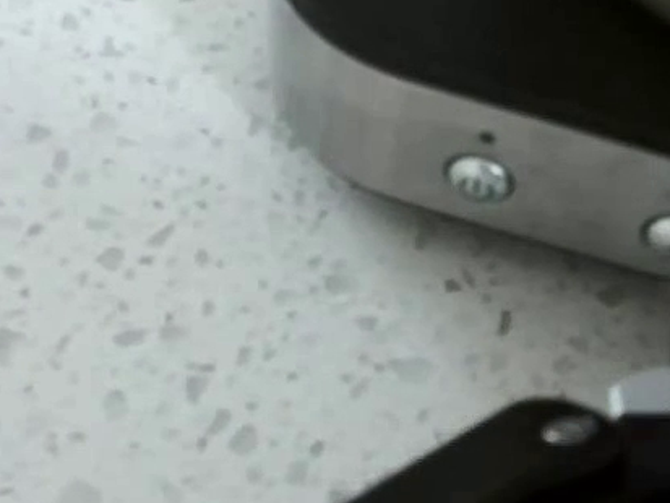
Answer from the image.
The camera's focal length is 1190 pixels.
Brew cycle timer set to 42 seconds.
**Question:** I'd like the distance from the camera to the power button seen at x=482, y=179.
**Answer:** 6.5 inches.

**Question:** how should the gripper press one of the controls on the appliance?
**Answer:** Close the jaws and push gently, straight into the center of the control, so the appliance doesn't slide.

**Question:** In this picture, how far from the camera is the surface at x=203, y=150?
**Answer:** 7.6 inches.

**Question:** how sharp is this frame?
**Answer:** Soft and blurry, low detail

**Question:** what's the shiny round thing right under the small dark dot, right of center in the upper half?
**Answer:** It's a round silver button on the front of the appliance.

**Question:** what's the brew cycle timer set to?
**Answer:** The brew cycle timer is set to 42 seconds.

